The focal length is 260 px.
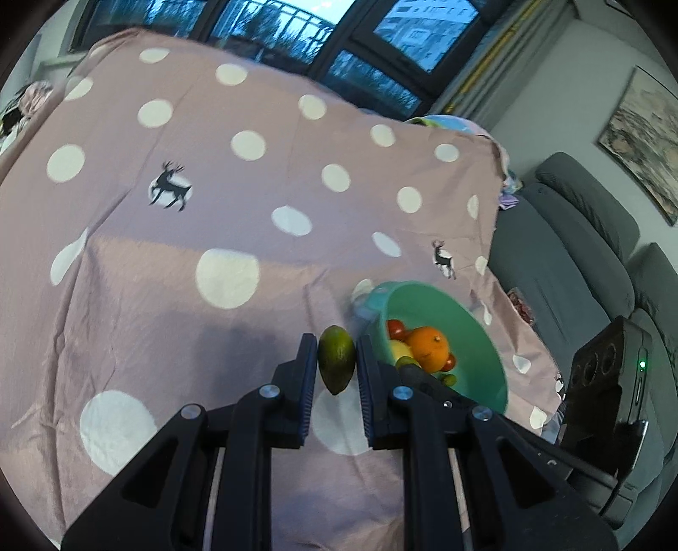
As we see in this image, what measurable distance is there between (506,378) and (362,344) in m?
0.273

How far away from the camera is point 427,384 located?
127mm

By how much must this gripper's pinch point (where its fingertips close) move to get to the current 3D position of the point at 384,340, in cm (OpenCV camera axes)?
(3.8, 1.8, 8.5)

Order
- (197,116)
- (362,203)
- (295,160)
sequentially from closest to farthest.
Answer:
(197,116)
(295,160)
(362,203)

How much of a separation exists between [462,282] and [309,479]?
0.581 m

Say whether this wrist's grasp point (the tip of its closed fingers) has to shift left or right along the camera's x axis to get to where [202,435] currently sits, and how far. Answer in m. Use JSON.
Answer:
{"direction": "left", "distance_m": 0.039}

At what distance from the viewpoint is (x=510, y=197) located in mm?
760

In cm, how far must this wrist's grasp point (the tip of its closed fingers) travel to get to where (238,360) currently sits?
12.9

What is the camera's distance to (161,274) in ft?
0.681

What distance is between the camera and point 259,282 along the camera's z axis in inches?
10.43

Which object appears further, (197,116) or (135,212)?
(197,116)

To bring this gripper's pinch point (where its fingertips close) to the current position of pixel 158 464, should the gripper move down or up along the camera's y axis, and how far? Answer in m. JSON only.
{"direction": "down", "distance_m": 0.016}

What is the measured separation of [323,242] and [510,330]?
0.561 metres

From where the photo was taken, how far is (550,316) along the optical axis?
573mm

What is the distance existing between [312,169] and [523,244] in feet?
2.248

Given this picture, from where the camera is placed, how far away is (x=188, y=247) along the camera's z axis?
0.228 m

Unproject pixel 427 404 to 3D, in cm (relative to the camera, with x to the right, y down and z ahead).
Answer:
(2.7, 3.9, 7.0)

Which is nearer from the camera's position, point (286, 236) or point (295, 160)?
point (286, 236)

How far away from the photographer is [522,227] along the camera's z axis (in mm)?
717

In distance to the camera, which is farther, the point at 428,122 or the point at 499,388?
the point at 428,122

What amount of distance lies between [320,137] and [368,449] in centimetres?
55.4

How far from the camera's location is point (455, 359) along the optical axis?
1.080ft

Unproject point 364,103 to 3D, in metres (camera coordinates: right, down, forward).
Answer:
(0.131, -0.919, 1.146)

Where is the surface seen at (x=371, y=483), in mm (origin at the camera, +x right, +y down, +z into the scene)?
(26, 169, 164)

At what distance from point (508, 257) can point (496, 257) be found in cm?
4.3

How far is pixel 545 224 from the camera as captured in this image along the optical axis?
27.86 inches

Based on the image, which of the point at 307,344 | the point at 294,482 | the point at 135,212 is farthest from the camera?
the point at 135,212
